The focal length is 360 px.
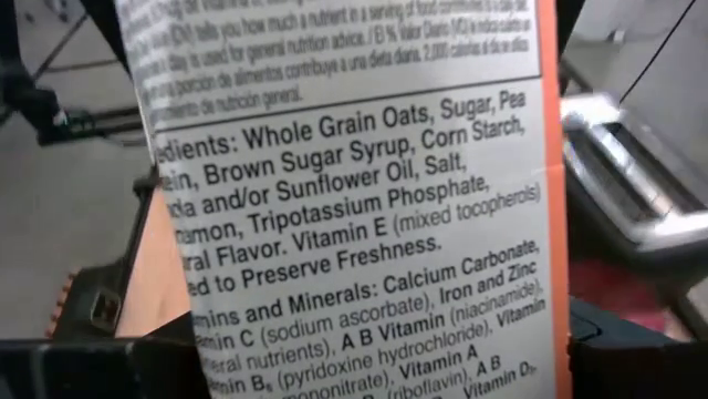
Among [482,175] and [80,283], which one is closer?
[482,175]

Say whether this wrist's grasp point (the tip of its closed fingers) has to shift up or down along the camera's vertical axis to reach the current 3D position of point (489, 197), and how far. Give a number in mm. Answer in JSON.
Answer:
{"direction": "up", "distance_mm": 19}

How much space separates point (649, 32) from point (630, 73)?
0.480 metres

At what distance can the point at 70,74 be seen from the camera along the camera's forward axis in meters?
2.619

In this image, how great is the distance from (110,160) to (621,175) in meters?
2.308

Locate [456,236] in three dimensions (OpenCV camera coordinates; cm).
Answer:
(1.6, 0.5, 5.3)

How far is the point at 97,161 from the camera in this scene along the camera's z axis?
200.1 centimetres

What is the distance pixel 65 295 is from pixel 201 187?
1893 mm

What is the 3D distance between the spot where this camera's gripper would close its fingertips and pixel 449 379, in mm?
55

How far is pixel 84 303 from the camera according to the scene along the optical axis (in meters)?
0.464

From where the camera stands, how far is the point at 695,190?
345 mm

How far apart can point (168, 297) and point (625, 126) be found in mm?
628

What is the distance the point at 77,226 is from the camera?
1.713m

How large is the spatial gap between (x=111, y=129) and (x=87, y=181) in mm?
1454

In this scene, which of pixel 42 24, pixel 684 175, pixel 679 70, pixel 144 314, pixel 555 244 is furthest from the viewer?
pixel 42 24

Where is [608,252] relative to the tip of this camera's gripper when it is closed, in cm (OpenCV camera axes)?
(23.0, 2.7, 22.4)

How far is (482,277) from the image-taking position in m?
0.054

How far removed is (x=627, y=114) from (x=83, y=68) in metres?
3.359

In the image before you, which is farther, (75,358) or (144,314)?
(144,314)

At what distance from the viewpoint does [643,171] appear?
0.364 metres

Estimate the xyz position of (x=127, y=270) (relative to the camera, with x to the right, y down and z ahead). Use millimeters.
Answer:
(-344, 104, 551)

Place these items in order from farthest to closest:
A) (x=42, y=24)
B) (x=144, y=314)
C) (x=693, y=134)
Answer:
(x=42, y=24) > (x=693, y=134) > (x=144, y=314)

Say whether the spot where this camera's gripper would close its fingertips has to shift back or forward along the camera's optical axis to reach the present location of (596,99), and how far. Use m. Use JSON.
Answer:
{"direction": "forward", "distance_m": 0.329}

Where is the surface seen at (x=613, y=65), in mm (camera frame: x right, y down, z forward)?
(1560, -816, 2118)

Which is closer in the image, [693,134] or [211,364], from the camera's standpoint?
[211,364]

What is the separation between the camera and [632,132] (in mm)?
399

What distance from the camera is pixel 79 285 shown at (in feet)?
4.957
